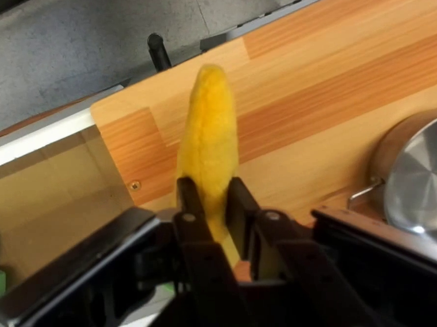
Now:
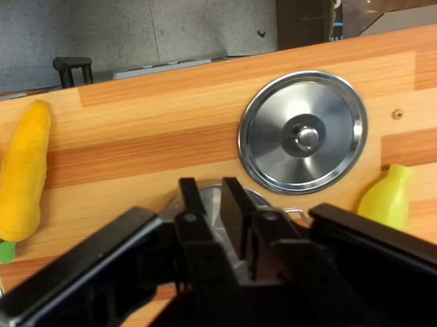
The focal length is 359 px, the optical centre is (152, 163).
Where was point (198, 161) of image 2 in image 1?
[404, 92]
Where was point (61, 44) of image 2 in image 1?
[104, 43]
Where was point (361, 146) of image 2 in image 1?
out of view
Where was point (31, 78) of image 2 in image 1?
[81, 87]
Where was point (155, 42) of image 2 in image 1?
[200, 15]
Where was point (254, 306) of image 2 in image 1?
on the gripper
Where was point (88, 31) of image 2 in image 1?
[129, 22]
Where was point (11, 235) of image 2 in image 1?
hidden
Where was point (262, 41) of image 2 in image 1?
out of view
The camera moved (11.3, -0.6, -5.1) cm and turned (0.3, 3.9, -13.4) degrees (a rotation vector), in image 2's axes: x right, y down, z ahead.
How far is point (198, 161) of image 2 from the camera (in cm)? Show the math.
Match in image 1: (404, 92)
Lens distortion: small
With the camera's turn undone = (404, 92) rotated by (-0.3, -3.9, 13.4) degrees = (378, 152)
Parallax in x = 378 − 198 = 180 px
Pixels from centre = 378 − 152 = 226 px
Depth = (focal length × move right − pixels from centre × move ahead) ÷ parallax = (359 × 11.3 − 226 × (-5.1)) ÷ 180 = (4056.7 − (-1152.6)) ÷ 180 = 5209.3 ÷ 180 = 28.9 cm
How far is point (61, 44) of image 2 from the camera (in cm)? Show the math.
Match in image 1: (104, 43)
Lens distortion: small
With the camera's turn undone = (104, 43) rotated by (-0.3, -3.9, 13.4) degrees = (108, 33)
Parallax in x = 108 − 61 = 47 px
Pixels from centre = 108 − 152 = -44 px
Depth = (focal length × move right − pixels from centre × move ahead) ÷ parallax = (359 × 11.3 − (-44) × (-5.1)) ÷ 47 = (4056.7 − 224.4) ÷ 47 = 3832.3 ÷ 47 = 81.5 cm
